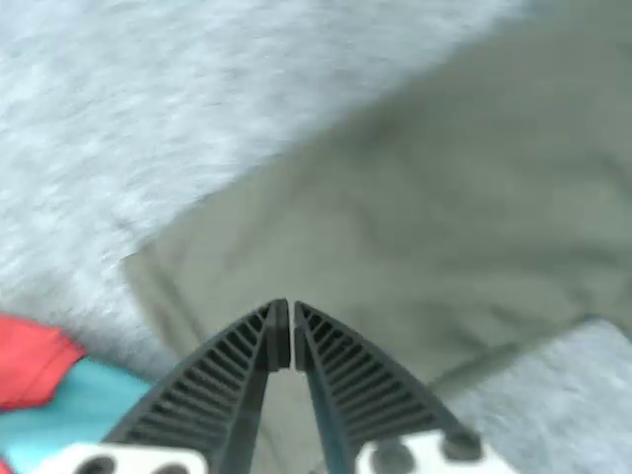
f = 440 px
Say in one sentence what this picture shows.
A gripper with dark, ridged fingers is held above a grayish-green cloth on a mottled light gray surface, with red and teal material at the lower left.
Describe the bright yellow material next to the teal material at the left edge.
The material next to the teal one is red, not yellow.
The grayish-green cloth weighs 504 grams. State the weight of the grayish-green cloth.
The grayish-green cloth weighs 504 grams.
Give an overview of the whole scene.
A large grayish-green cloth stretches from the middle of the view to the right edge, lying on a mottled pale gray surface. Red and teal material sits in the lower left corner. Two dark, ridged gripper fingers with white parts at their base reach in from the bottom.
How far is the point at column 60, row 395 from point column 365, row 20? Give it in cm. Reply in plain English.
The point at column 60, row 395 and point column 365, row 20 are 25.1 centimetres apart.
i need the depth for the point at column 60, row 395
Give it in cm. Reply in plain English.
The camera sees the point at column 60, row 395 at a depth of 23.5 centimetres.
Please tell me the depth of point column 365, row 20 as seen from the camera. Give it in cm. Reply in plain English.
The camera sees point column 365, row 20 at a depth of 22.9 centimetres.
